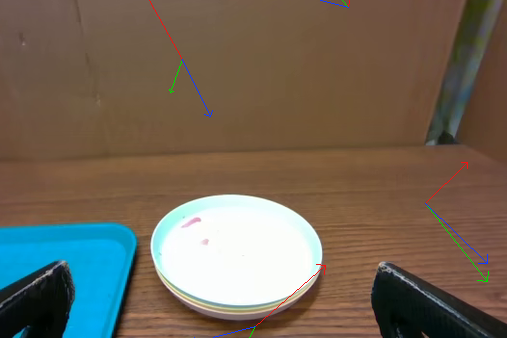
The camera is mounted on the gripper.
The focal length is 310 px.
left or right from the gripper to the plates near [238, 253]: right
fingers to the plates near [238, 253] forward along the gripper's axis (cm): 20.7
